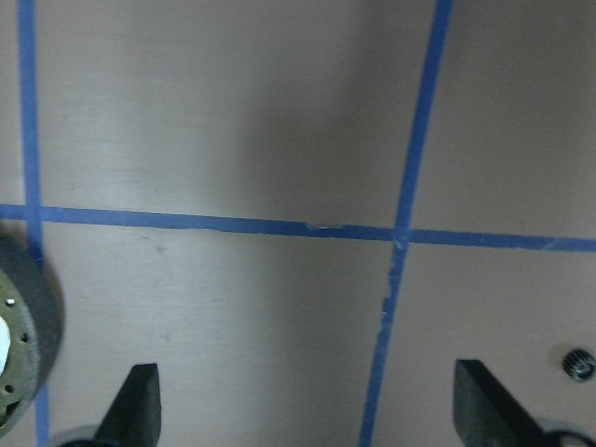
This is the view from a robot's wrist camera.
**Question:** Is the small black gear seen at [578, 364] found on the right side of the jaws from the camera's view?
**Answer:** Yes.

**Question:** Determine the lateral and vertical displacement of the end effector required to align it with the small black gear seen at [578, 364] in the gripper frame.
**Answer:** 8.5 in to the right, 3.3 in down.

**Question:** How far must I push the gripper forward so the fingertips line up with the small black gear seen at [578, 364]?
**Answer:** Around 7.3 in.

